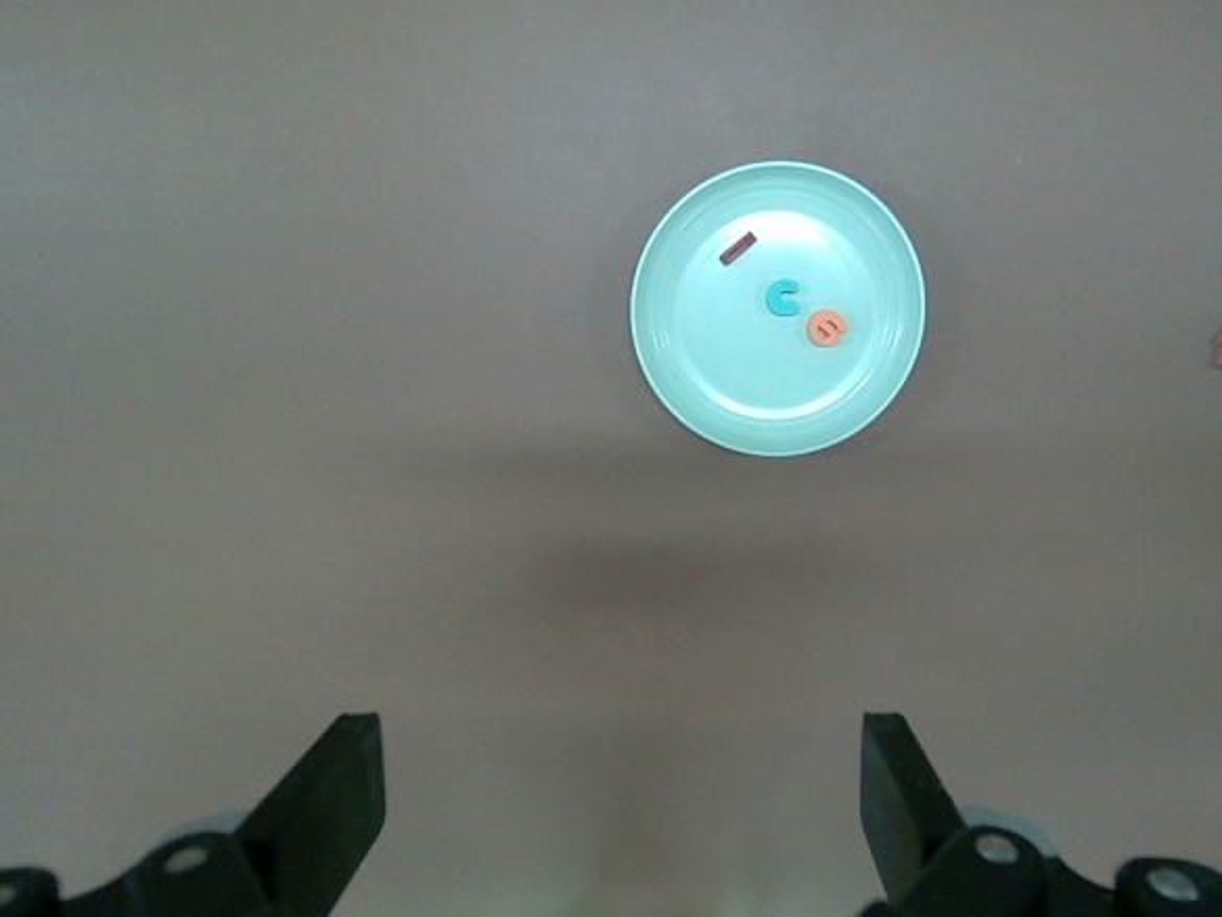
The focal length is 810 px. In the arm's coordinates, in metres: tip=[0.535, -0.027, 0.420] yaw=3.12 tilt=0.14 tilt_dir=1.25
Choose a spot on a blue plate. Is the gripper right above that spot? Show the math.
Blue plate: pixel (768, 248)
Going straight down, the gripper lands at: (685, 383)
Gap right in the image ~ 0.058 m
Gap up in the image ~ 0.091 m
Image right, in the arm's axes = (cos(yaw), sin(yaw)) = (cos(3.12), sin(3.12)) = (-1.000, 0.022)
Image up, in the arm's axes = (-sin(yaw), cos(yaw)) = (-0.022, -1.000)
Move = gap right * image right + gap up * image up = 0.058 * (-1.000, 0.022) + 0.091 * (-0.022, -1.000) = (-0.060, -0.090) m
Target = tip + move = (0.535, -0.027) + (-0.060, -0.090) = (0.475, -0.117) m
Distance to move = sqrt((-0.060)**2 + (-0.090)**2) = 0.108 m
Lined up (within 0.02 m)? 0.108 >= 0.02, so no
